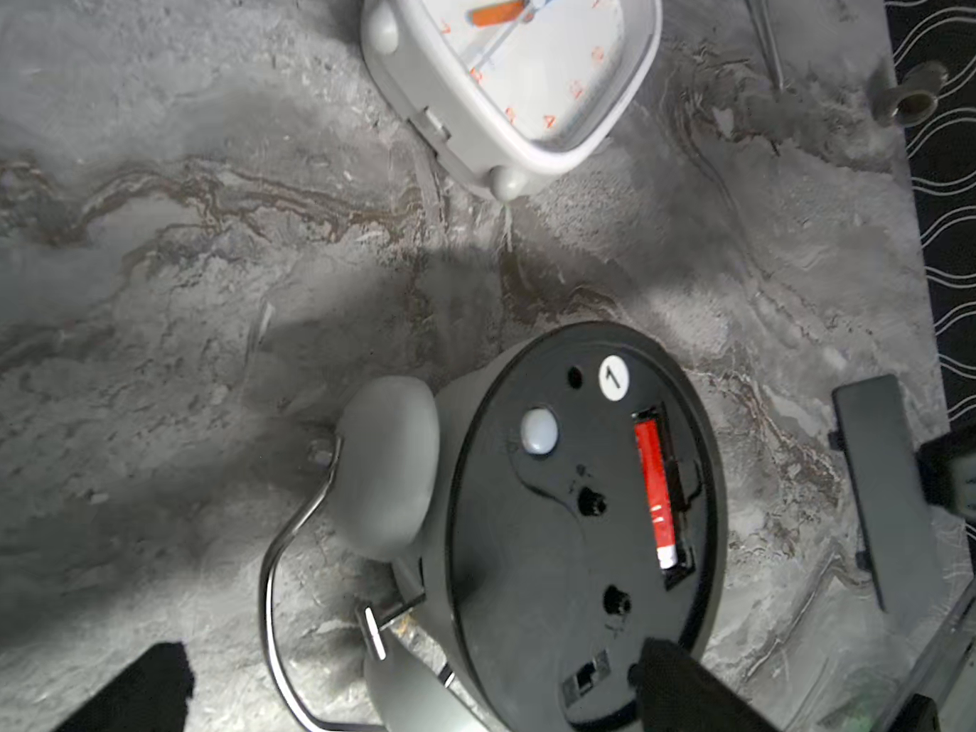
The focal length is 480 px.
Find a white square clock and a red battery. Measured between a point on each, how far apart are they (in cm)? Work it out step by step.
White square clock: pixel (515, 78), depth ~ 15.6 cm
Red battery: pixel (648, 433), depth ~ 15.3 cm
Gap in the image plane ~ 11.6 cm
Depth gap = 15.6 - 15.3 = 0.3 cm
Straight-line distance = sqrt(gap in the image plane**2 + depth gap**2) = sqrt(11.6**2 + 0.3**2) = 11.6 cm
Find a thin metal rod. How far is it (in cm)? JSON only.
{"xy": [325, 730], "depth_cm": 14.4}
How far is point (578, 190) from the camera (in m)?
0.219
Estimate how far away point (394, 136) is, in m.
0.174
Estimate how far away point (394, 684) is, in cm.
12.7
